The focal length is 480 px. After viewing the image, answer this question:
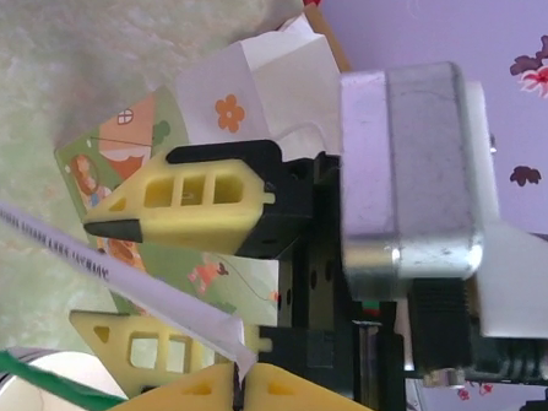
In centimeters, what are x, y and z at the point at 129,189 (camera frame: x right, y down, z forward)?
(-4.9, -0.5, 15.9)

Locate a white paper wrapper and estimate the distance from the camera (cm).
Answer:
(106, 270), 12.9 cm

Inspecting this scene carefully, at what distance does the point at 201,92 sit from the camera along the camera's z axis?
337 millimetres

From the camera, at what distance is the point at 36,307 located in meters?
0.43

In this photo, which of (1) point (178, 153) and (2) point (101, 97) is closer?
(1) point (178, 153)

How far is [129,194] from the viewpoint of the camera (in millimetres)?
158

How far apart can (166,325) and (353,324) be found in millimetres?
55

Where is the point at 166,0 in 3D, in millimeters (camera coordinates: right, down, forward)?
(-144, -273, 632)

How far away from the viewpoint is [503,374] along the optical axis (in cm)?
16.5

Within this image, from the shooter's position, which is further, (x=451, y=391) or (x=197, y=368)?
(x=451, y=391)

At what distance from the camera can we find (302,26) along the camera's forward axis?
80.9 centimetres

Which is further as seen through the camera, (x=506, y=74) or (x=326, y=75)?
(x=506, y=74)

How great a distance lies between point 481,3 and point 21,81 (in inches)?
27.07

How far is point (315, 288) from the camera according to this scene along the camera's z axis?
153 mm

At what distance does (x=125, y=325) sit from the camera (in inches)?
5.63

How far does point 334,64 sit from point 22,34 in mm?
319

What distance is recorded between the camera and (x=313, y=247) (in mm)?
160
